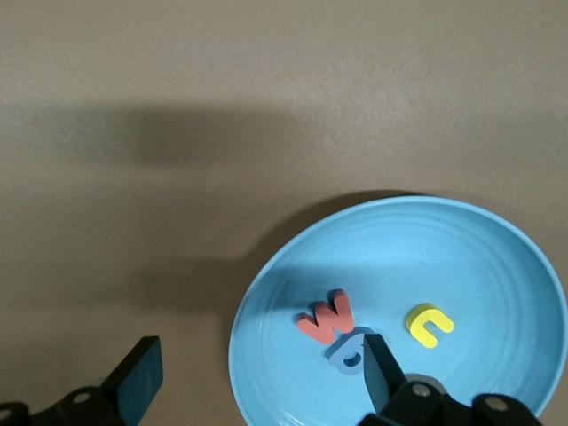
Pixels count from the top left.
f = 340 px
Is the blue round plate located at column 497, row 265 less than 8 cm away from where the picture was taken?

no

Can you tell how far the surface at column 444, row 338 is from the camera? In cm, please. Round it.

22 cm

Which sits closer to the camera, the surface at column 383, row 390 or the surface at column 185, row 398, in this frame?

the surface at column 383, row 390

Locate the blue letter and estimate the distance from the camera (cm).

column 351, row 351, 21 cm

